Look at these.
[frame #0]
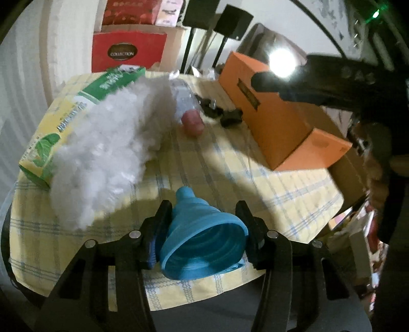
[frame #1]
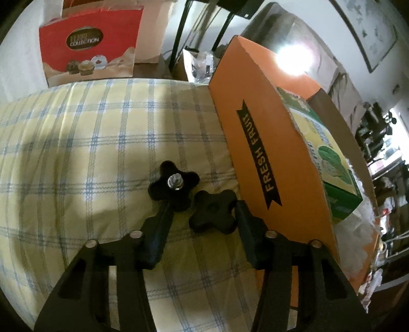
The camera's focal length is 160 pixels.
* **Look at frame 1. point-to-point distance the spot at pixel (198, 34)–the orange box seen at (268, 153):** 0.95 metres
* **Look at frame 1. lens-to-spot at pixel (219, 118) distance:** 0.19 metres
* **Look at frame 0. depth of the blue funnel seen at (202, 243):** 0.10 metres
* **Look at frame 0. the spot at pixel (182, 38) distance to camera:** 0.53 metres
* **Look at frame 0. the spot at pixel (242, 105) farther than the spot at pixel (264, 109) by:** 0.06 metres
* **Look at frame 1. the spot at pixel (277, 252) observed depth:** 0.06 metres
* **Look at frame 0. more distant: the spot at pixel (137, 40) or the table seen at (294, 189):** the spot at pixel (137, 40)
